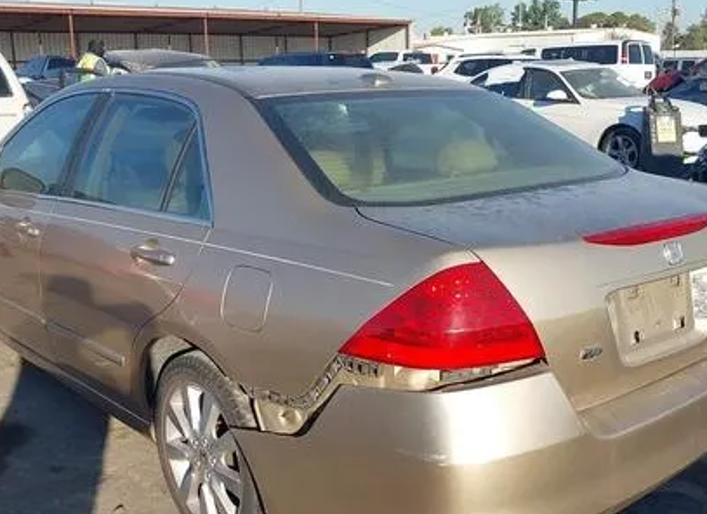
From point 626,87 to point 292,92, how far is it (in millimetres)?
11064

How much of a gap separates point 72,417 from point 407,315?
2660 mm

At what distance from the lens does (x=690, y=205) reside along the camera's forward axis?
3.01m

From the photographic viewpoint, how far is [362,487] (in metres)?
2.50

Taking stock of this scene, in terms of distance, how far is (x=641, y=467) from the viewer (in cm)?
265

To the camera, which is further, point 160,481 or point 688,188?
point 160,481

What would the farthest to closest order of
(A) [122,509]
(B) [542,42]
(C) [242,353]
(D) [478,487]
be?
(B) [542,42] > (A) [122,509] > (C) [242,353] > (D) [478,487]

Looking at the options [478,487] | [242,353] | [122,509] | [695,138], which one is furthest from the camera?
[695,138]

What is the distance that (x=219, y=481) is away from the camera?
3197 millimetres

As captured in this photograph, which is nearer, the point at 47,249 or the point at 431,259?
the point at 431,259

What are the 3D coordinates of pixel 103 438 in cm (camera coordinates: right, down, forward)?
(-113, 82, 429)

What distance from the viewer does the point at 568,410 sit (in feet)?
8.07

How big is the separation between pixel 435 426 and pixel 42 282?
92.8 inches

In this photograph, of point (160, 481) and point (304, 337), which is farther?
point (160, 481)

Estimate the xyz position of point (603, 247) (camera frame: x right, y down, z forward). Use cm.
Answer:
(69, -3, 258)

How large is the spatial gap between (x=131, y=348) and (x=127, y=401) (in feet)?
0.94

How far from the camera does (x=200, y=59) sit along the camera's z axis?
52.5 feet

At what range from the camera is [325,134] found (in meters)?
3.22

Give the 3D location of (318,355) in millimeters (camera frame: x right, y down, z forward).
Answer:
(-94, 268, 2575)

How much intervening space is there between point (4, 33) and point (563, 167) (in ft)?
129

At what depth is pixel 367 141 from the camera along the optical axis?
10.7 feet

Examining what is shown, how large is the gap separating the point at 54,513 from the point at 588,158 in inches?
96.2

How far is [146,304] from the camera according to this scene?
331cm
